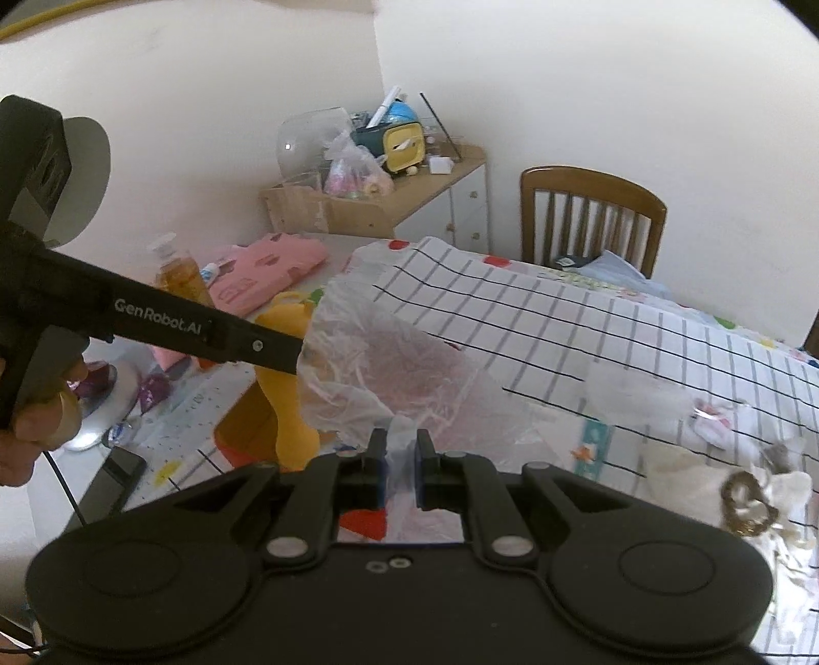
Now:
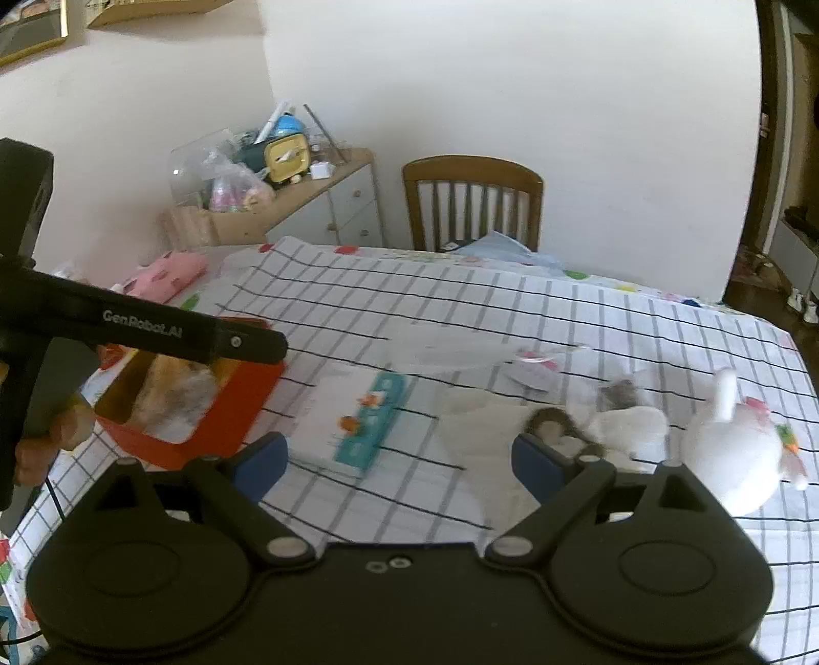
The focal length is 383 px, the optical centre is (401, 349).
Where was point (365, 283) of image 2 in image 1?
[531, 305]
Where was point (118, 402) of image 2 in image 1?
[244, 422]
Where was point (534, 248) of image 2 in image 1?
[648, 275]
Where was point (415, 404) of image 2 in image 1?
[619, 459]
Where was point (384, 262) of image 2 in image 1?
[544, 283]
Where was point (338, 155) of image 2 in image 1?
[453, 150]
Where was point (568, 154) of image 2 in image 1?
[685, 183]
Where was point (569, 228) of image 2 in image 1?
[677, 257]
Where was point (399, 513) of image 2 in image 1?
hidden
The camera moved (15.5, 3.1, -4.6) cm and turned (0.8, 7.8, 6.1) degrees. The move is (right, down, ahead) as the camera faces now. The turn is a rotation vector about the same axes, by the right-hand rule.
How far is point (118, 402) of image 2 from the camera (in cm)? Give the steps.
Same point in image 1: (244, 422)
Lens distortion: too large to triangulate
Estimated depth ≈ 37.0 cm
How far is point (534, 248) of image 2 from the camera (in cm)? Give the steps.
Same point in image 1: (648, 275)
Lens distortion: too large to triangulate
Estimated depth ≈ 102.5 cm
